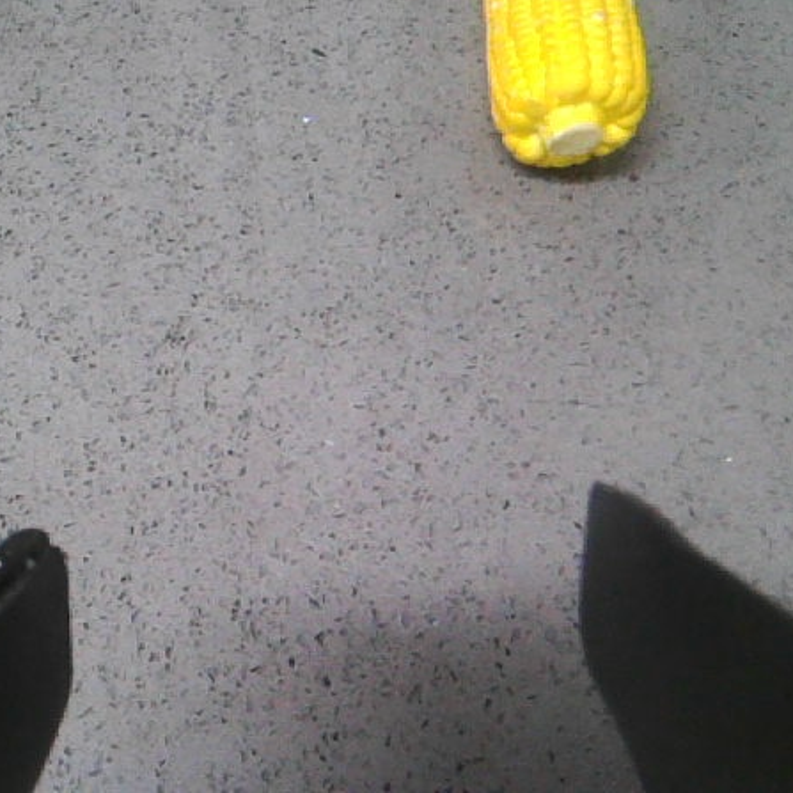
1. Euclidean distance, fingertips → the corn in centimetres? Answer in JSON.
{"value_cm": 20.9}
